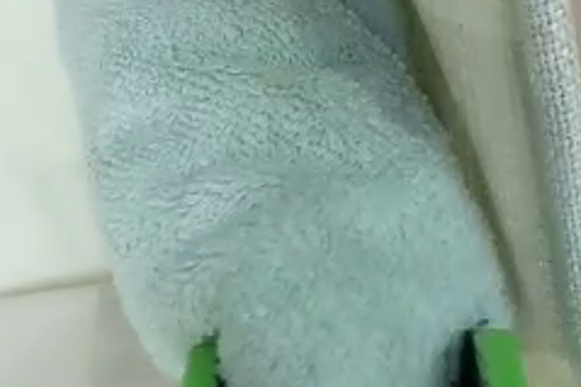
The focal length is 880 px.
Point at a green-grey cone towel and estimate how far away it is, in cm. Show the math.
Position in the image: (239, 96)
Edges: (106, 231), (437, 117)
Span in the image = √((437 − 106)² + (231 − 117)²) = 350 px
Actual span ≈ 6.6 cm
Distance from the camera = focal length × actual span / span in the image = 880 × 6.6 / 350 = 16.6 cm
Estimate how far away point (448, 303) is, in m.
0.146
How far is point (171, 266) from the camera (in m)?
0.150
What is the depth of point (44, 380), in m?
0.270
